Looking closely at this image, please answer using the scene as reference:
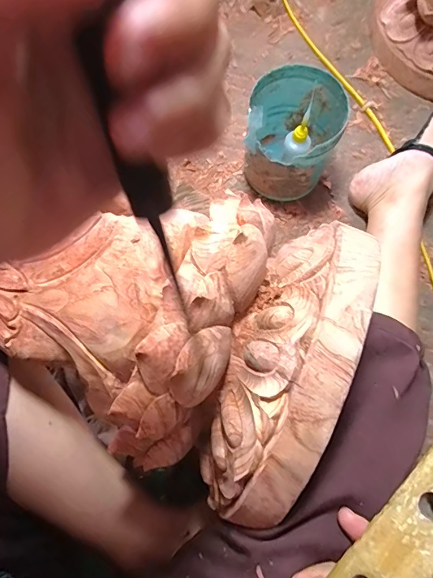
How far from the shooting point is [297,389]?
225mm

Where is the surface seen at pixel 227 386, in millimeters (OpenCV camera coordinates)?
(8, 67, 277)

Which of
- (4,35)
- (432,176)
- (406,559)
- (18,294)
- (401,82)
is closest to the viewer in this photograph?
(4,35)

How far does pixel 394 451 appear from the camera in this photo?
275 mm

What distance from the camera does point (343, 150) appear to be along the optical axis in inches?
22.27

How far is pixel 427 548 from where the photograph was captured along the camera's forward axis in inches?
8.09

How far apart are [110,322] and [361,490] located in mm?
193

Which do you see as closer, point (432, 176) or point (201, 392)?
point (201, 392)

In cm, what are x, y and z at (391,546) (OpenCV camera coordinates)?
(9.5, 14.0, 21.7)

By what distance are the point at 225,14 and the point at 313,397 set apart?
64.9 cm

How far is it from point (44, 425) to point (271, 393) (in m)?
0.195

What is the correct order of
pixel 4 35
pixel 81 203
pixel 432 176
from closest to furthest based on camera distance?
pixel 4 35 < pixel 81 203 < pixel 432 176

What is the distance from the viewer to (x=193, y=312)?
9.41 inches

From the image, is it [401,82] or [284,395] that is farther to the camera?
[401,82]

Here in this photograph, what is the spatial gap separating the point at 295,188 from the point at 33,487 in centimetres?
41.6

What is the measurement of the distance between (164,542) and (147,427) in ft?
0.572

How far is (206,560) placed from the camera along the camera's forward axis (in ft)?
0.965

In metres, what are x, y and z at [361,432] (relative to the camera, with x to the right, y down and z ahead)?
(0.100, 0.100, 0.277)

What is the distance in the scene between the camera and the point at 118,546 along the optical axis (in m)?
0.346

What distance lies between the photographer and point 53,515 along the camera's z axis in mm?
330

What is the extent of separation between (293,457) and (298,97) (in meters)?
0.427

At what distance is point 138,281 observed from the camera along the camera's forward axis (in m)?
0.268

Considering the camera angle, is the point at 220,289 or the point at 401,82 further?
the point at 401,82
